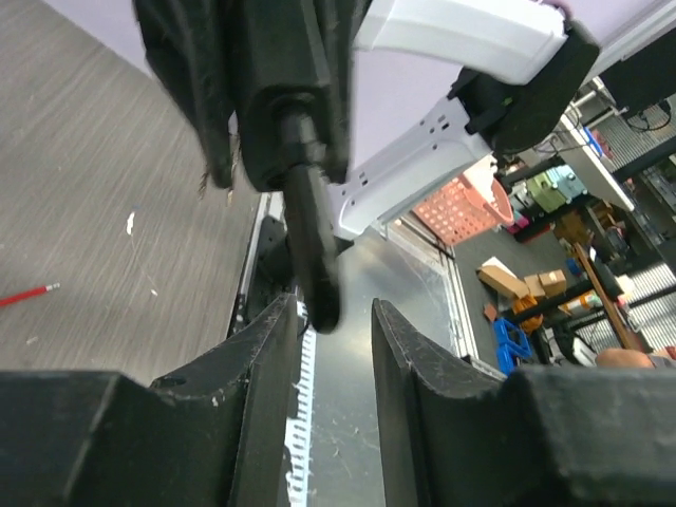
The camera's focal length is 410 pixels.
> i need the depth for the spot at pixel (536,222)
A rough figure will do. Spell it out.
Four hundred fifty-six centimetres.
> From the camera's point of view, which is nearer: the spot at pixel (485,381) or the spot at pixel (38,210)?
The spot at pixel (485,381).
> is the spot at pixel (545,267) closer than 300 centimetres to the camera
No.
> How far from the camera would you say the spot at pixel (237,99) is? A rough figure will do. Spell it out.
Eleven centimetres.
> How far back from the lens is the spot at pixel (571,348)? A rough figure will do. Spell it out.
Three hundred forty-four centimetres.
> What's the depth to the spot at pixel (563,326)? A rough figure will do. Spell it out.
Three hundred fifty-nine centimetres.
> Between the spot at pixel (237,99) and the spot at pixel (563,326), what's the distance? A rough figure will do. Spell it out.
Four hundred seven centimetres.
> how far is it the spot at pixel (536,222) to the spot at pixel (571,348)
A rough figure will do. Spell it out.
One hundred sixty-two centimetres.
